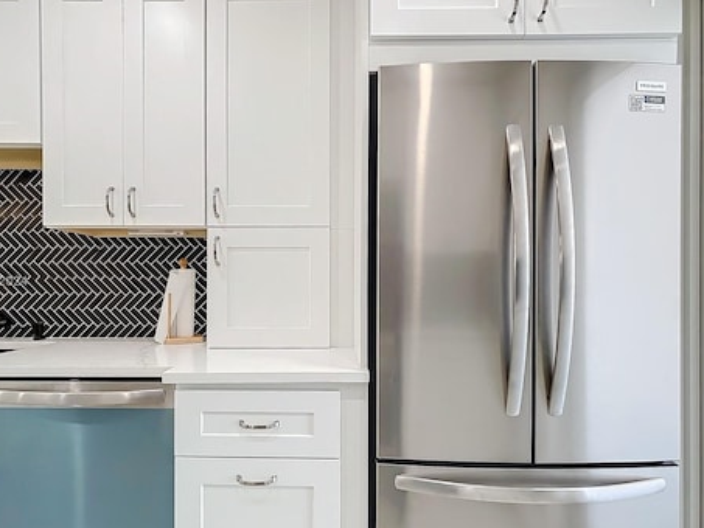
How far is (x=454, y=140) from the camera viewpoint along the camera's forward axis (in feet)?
5.70

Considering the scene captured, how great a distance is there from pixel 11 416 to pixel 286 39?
5.08ft

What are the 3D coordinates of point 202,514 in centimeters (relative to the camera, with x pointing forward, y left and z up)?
(178, 43, -72)

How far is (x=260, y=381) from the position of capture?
70.7 inches

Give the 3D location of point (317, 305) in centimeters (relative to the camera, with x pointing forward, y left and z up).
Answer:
(230, 13, -15)

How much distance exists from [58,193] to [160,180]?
0.37 meters

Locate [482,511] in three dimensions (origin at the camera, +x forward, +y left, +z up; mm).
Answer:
(1733, -358, -682)

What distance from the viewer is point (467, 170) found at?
1735mm

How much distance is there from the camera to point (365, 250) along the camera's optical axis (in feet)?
5.97

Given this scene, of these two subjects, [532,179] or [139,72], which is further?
[139,72]

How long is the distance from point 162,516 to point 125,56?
1.57m

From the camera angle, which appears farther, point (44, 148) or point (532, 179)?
point (44, 148)

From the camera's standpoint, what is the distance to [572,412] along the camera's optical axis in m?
1.74

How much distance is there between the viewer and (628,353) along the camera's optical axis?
5.75 ft

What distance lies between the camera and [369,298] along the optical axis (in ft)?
5.97

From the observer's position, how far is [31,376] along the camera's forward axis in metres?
1.88

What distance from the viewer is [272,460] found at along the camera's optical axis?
179 centimetres

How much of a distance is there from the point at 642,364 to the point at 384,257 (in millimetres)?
763

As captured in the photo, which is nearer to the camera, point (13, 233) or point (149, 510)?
point (149, 510)

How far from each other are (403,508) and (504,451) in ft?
1.06

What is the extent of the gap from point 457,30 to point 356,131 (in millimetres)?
446
